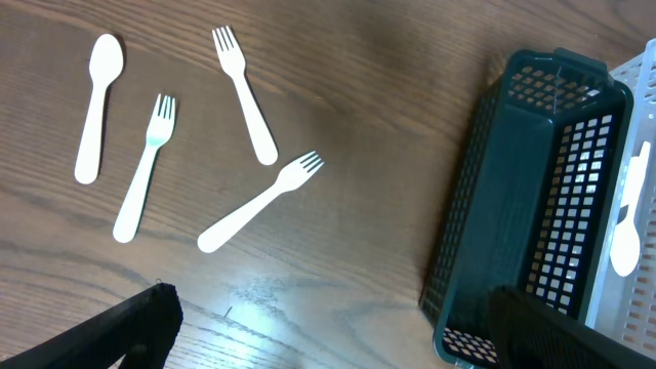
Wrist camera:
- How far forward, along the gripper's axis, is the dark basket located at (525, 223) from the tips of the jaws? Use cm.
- That'd be 25.5 centimeters.
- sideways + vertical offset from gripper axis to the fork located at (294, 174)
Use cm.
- The in-plane displacement from the gripper axis to the fork located at (294, 174) amounts to 3.9 centimeters to the left and 7.8 centimeters down.
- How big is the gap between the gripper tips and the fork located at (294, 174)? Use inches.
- 10.9 inches, roughly.
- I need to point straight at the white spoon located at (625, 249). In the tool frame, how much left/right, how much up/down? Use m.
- The alignment correction needed for the white spoon located at (625, 249) in the gripper's frame is 0.342 meters to the right and 0.163 meters down.
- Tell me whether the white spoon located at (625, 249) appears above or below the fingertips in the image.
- In the image, the white spoon located at (625, 249) is above the fingertips.
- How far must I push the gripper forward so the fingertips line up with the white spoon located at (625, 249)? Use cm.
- About 24.0 centimeters.
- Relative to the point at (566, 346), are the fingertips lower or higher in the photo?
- The fingertips are higher in the photo.
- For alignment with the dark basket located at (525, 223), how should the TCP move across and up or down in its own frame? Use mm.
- You'd move 226 millimeters to the right and 137 millimeters down.
